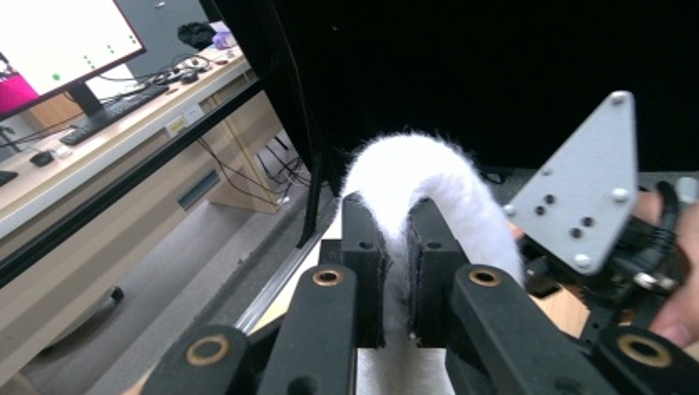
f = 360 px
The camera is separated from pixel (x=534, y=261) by 0.23m.
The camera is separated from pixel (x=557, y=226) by 0.19m.
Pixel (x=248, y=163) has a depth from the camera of 1.74m.
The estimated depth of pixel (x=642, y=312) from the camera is 0.18m.
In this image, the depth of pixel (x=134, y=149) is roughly 1.28m.
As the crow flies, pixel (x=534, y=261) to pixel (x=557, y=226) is 0.05m.
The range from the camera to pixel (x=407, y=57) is 1.37m.
